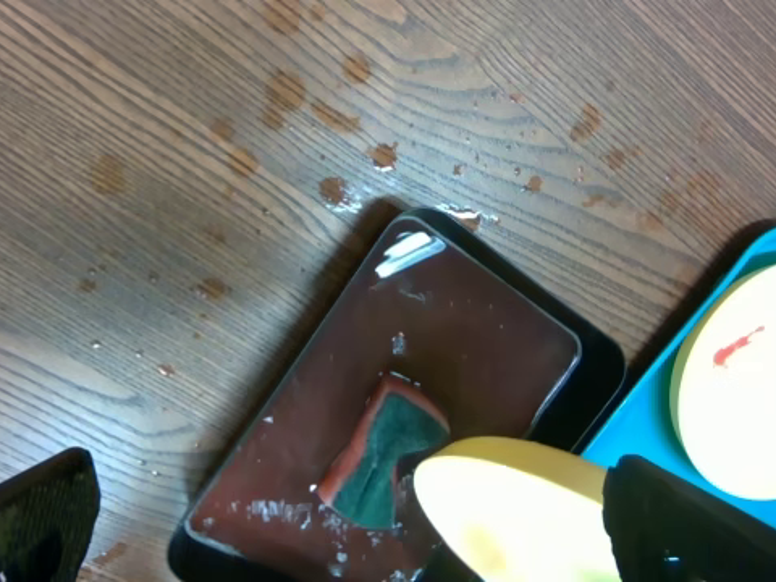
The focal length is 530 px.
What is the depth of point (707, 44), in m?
0.337
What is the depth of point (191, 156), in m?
0.302
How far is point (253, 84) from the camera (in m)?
0.299
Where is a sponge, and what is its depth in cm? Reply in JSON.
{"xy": [383, 453], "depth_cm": 33.2}
